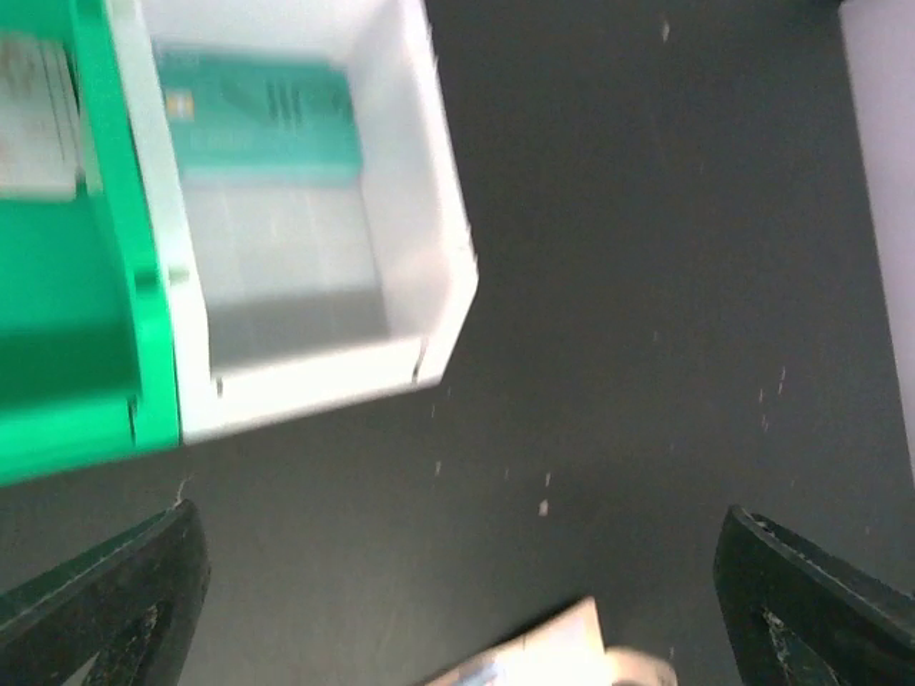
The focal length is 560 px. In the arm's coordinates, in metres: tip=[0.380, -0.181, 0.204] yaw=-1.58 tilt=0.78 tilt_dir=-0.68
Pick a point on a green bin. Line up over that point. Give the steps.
Green bin: at (73, 413)
Where the gripper would land: (245, 466)
Error right in the image ≈ -0.066 m
Error up in the image ≈ 0.022 m
Image right, in the arm's axes = (cos(yaw), sin(yaw)) = (cos(-1.58), sin(-1.58)) = (-0.009, -1.000)
Image up, in the arm's axes = (-sin(yaw), cos(yaw)) = (1.000, -0.009)
Move = error right × image right + error up × image up = -0.066 × (-0.009, -1.000) + 0.022 × (1.000, -0.009) = (0.023, 0.066) m
Target = tip + move = (0.380, -0.181) + (0.023, 0.066) = (0.403, -0.115) m
Distance to move = √(0.023² + 0.066²) = 0.070 m
Lined up to begin with (within 0.02 m)? 0.070 ≥ 0.02, so no
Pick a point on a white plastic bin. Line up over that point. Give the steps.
White plastic bin: at (429, 215)
Where the gripper would land: (245, 466)
Error right in the image ≈ 0.057 m
Error up in the image ≈ 0.111 m
Image right, in the arm's axes = (cos(yaw), sin(yaw)) = (cos(-1.58), sin(-1.58)) = (-0.009, -1.000)
Image up, in the arm's axes = (-sin(yaw), cos(yaw)) = (1.000, -0.009)
Move = error right × image right + error up × image up = 0.057 × (-0.009, -1.000) + 0.111 × (1.000, -0.009) = (0.110, -0.058) m
Target = tip + move = (0.380, -0.181) + (0.110, -0.058) = (0.490, -0.239) m
Distance to move = √(0.110² + (-0.058)²) = 0.124 m
Lined up to begin with (within 0.02 m)? 0.124 ≥ 0.02, so no
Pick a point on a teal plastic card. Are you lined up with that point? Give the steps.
Teal plastic card: at (250, 115)
Where the gripper would land: (245, 466)
Error right in the image ≈ -0.010 m
Error up in the image ≈ 0.163 m
Image right, in the arm's axes = (cos(yaw), sin(yaw)) = (cos(-1.58), sin(-1.58)) = (-0.009, -1.000)
Image up, in the arm's axes = (-sin(yaw), cos(yaw)) = (1.000, -0.009)
Move = error right × image right + error up × image up = -0.010 × (-0.009, -1.000) + 0.163 × (1.000, -0.009) = (0.163, 0.009) m
Target = tip + move = (0.380, -0.181) + (0.163, 0.009) = (0.543, -0.172) m
Distance to move = √(0.163² + 0.009²) = 0.163 m
Lined up (within 0.02 m)? 0.163 ≥ 0.02, so no
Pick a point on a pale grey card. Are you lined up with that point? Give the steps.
Pale grey card: at (37, 115)
Where the gripper would land: (245, 466)
Error right in the image ≈ -0.090 m
Error up in the image ≈ 0.140 m
Image right, in the arm's axes = (cos(yaw), sin(yaw)) = (cos(-1.58), sin(-1.58)) = (-0.009, -1.000)
Image up, in the arm's axes = (-sin(yaw), cos(yaw)) = (1.000, -0.009)
Move = error right × image right + error up × image up = -0.090 × (-0.009, -1.000) + 0.140 × (1.000, -0.009) = (0.141, 0.089) m
Target = tip + move = (0.380, -0.181) + (0.141, 0.089) = (0.521, -0.092) m
Distance to move = √(0.141² + 0.089²) = 0.167 m
Lined up (within 0.02 m)? 0.167 ≥ 0.02, so no
